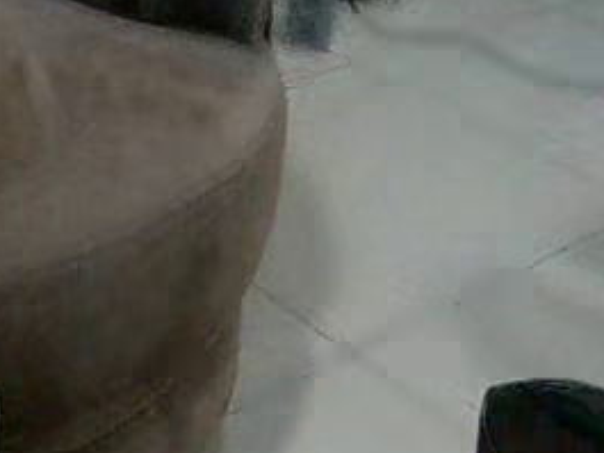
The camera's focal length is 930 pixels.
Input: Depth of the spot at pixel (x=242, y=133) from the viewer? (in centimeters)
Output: That's 55.8 cm.
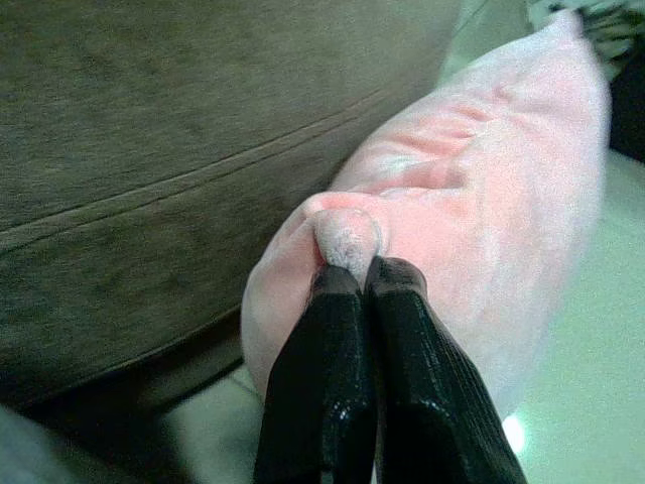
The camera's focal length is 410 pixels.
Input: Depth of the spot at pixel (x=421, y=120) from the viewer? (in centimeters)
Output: That's 20.6 cm.
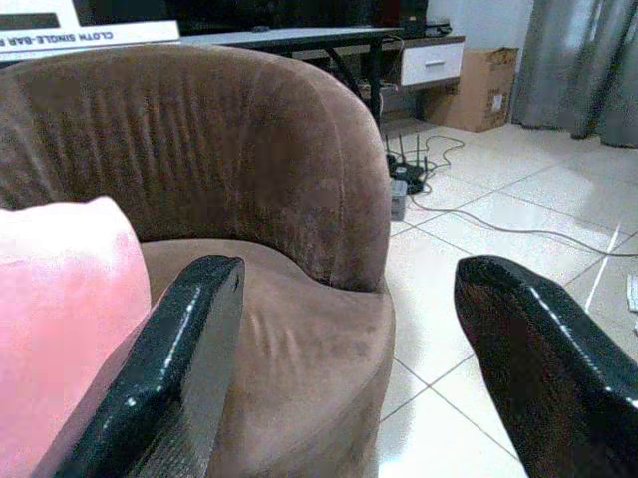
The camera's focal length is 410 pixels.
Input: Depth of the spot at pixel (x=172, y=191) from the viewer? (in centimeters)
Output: That's 77.3 cm.
